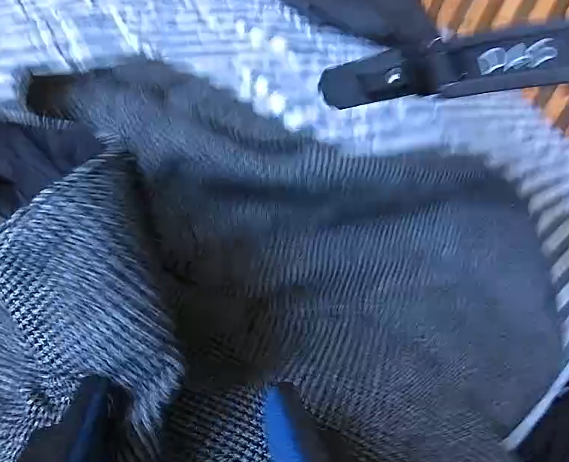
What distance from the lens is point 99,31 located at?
0.362 meters

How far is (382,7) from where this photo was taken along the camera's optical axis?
22.91 inches

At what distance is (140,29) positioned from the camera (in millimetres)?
383

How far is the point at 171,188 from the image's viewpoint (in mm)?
224

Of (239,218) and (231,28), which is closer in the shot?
(239,218)

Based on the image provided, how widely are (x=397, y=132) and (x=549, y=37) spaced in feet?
0.970

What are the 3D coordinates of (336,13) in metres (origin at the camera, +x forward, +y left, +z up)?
(0.538, -0.076, 0.274)

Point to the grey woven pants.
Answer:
(336, 253)

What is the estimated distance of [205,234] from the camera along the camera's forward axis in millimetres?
213

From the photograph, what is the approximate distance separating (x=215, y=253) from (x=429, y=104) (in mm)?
378

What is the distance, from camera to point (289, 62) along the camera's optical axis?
42.9 centimetres

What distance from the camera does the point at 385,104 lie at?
44.1 cm

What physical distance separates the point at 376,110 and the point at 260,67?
11.5cm

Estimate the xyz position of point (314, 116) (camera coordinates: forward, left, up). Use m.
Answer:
(0.373, -0.027, 0.094)

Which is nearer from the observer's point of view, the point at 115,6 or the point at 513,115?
the point at 115,6

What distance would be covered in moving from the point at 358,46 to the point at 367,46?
1.8 cm

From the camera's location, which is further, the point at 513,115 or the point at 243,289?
the point at 513,115

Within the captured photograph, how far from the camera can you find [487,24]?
2.482 feet
